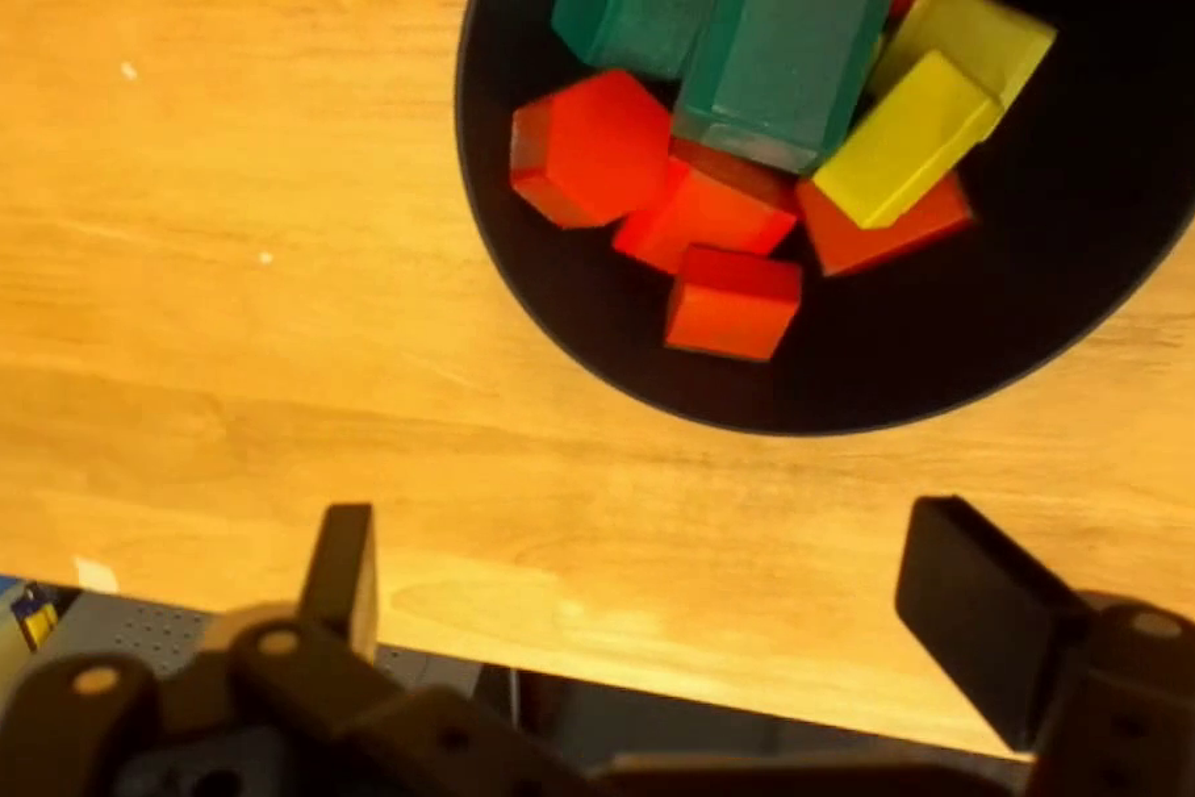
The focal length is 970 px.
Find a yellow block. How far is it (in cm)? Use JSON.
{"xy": [936, 113], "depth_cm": 23.6}
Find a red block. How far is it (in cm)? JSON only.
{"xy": [592, 133], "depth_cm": 25.5}
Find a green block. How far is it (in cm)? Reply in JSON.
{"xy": [785, 50], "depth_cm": 22.9}
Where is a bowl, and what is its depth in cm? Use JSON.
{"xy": [926, 330], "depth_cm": 27.5}
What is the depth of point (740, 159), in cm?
26.4
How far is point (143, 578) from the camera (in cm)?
51.9
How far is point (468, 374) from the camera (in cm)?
37.7
